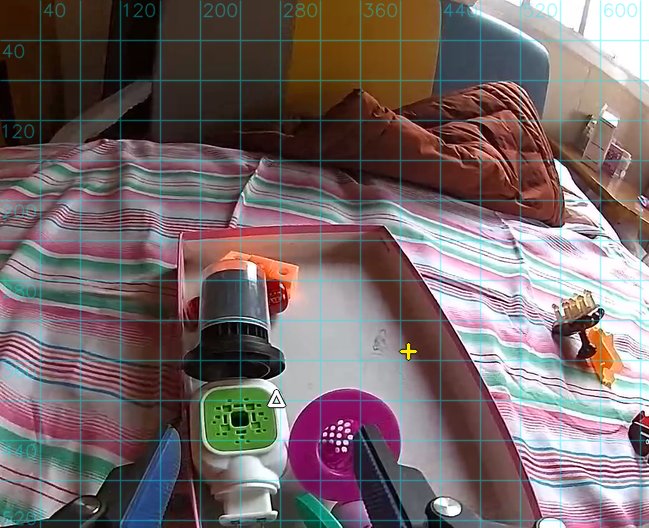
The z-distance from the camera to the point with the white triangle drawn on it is 182 mm.
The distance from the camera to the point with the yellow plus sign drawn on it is 278 mm.
